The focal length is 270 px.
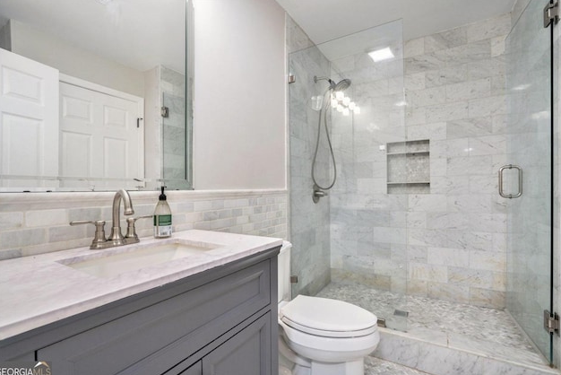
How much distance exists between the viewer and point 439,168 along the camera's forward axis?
2.51 m

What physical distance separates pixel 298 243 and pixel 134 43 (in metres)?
1.73

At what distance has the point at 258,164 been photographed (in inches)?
72.5

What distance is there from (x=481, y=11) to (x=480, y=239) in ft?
6.36

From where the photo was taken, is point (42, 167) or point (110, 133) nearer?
point (42, 167)

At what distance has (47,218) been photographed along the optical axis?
0.82m

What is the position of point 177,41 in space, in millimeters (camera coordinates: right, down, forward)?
(-490, -695, 1281)

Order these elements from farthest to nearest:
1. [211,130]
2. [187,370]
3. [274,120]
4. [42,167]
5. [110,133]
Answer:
[274,120], [211,130], [110,133], [42,167], [187,370]

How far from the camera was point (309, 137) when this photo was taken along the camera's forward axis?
233 cm

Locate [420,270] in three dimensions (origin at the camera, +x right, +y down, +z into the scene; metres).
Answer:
(1.35, 0.80, 2.55)

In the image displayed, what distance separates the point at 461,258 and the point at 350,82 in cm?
186

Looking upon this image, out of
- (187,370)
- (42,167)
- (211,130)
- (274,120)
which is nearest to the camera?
(187,370)

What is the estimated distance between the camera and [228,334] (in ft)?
2.54

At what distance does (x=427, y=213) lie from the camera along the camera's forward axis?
8.38ft

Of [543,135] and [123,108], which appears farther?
[543,135]

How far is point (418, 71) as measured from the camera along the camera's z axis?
8.64 ft

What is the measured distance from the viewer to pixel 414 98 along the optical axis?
8.65ft

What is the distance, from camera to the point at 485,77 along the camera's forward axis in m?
2.37

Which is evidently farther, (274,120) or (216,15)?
(274,120)

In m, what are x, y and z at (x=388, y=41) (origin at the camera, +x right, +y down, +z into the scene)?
(0.82, -1.10, 2.03)

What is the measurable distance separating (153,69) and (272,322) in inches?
45.2

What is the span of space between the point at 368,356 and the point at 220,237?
4.77 feet

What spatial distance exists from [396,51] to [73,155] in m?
2.14
